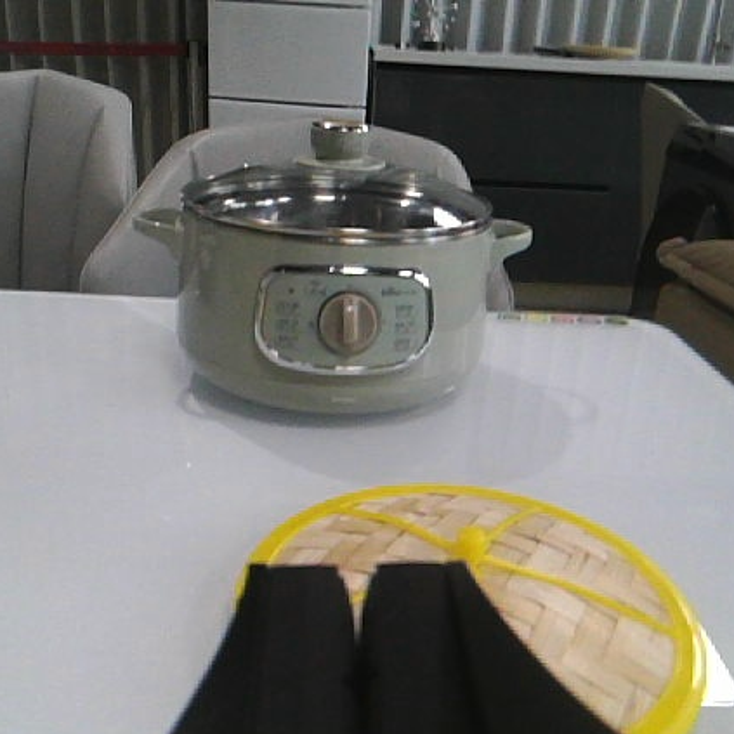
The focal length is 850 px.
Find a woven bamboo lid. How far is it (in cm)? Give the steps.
Position in the image: (580, 594)
Edge pixels: (331, 500), (703, 678)
Size in the image = sqrt((703 - 331)**2 + (678 - 500)**2) = 412 px
True size ~ 20.8 cm
Depth = focal length * true size / size in the image = 850 * 20.8 / 412 = 42.9 cm
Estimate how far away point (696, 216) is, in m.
2.009
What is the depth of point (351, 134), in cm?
63.3
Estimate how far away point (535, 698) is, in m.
0.085
